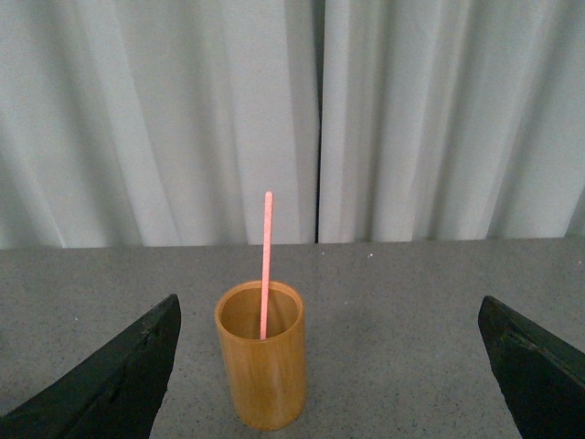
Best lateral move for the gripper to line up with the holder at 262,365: left.
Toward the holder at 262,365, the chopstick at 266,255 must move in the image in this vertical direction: down.
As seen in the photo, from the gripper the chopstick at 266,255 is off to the left.
